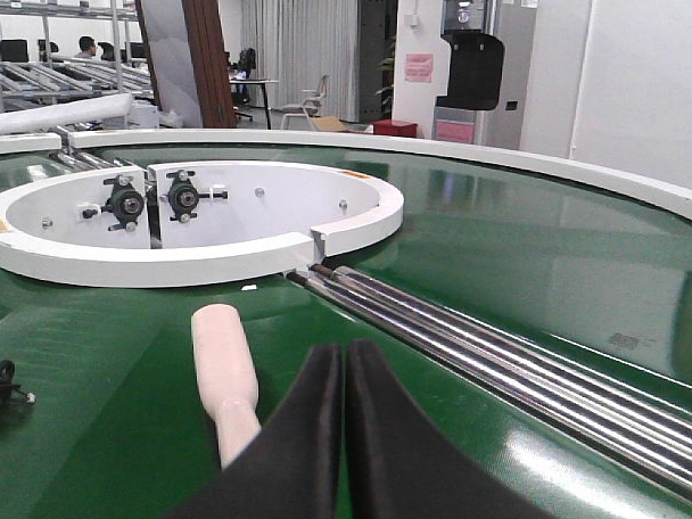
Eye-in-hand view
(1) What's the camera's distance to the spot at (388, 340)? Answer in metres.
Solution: About 0.544 metres.
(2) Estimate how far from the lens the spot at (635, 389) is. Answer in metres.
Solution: About 0.479 metres.
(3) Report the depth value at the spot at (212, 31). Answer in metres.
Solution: About 1.949 metres.
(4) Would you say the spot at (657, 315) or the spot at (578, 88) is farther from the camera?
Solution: The spot at (578, 88).
